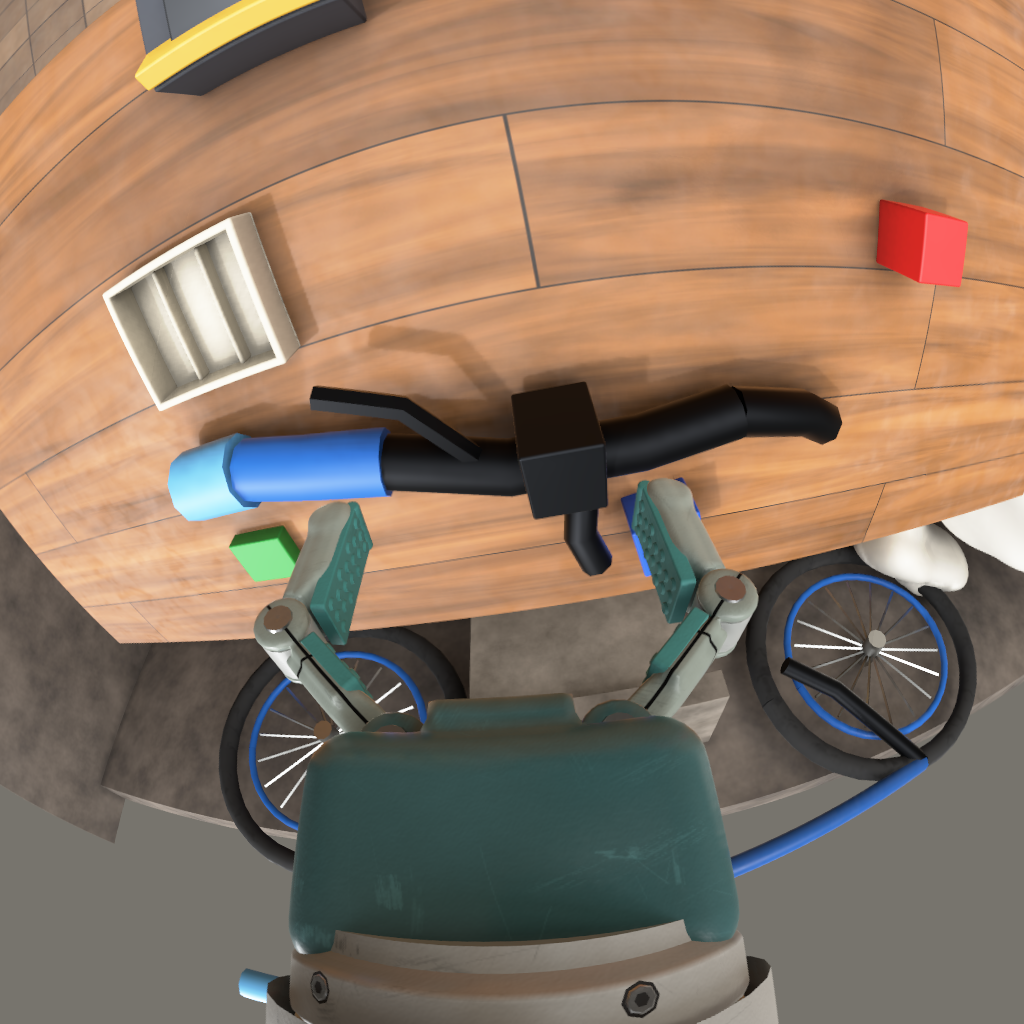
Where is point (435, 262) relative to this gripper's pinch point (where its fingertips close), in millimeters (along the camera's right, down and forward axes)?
(-42, -149, 131)

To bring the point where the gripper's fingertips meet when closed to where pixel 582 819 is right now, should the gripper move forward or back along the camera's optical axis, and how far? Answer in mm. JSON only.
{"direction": "back", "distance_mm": 74}

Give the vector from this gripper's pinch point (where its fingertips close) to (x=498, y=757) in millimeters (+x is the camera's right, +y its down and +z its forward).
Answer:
(2, 31, -66)

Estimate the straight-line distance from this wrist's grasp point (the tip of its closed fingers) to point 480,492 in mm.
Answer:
185

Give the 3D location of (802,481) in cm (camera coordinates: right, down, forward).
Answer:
(26.5, -2.8, 37.2)

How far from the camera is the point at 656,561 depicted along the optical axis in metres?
0.105

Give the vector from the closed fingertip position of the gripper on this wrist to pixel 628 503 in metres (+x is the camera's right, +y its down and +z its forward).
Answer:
(0.096, -0.007, 0.248)

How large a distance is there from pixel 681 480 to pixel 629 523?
0.058m

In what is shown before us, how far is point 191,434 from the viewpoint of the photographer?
31.6 cm

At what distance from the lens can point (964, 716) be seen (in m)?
0.861

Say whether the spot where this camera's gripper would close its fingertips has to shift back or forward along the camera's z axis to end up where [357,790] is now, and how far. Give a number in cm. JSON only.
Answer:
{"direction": "back", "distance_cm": 7.0}

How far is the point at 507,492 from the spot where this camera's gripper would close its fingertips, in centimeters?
18.4

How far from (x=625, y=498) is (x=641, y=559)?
5.1cm

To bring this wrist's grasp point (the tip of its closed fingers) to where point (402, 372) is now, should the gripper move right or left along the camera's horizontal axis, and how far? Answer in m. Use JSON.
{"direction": "left", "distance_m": 0.070}

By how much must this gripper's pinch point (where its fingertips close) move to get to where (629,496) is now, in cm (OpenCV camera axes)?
(9.9, -1.2, 25.3)

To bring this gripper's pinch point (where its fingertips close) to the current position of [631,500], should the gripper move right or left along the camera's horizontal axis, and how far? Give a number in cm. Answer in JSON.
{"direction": "right", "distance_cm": 9.9}

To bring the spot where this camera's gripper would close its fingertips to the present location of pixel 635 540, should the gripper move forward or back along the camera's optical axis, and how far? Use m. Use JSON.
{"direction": "forward", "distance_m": 0.227}

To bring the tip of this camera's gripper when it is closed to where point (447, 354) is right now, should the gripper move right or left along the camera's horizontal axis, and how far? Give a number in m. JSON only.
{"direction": "left", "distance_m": 0.039}

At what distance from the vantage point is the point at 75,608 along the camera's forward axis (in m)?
1.468

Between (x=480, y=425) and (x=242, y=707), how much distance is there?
1689mm
